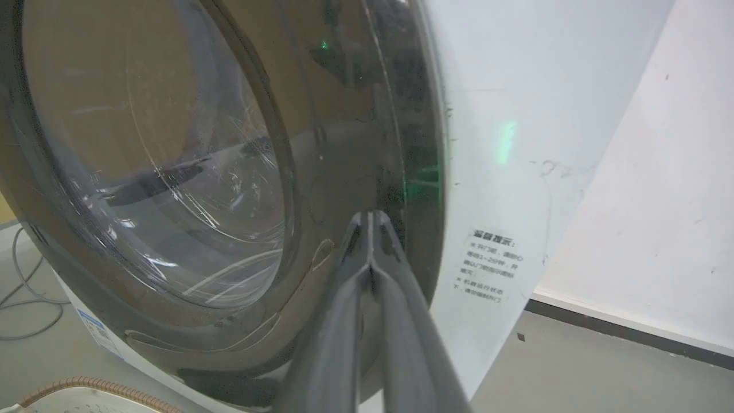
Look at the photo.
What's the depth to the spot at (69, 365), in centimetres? 49.6
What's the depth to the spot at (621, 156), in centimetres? 53.1
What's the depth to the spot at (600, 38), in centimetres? 9.9
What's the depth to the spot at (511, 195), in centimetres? 13.4
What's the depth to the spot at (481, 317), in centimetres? 17.0
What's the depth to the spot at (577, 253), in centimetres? 64.2
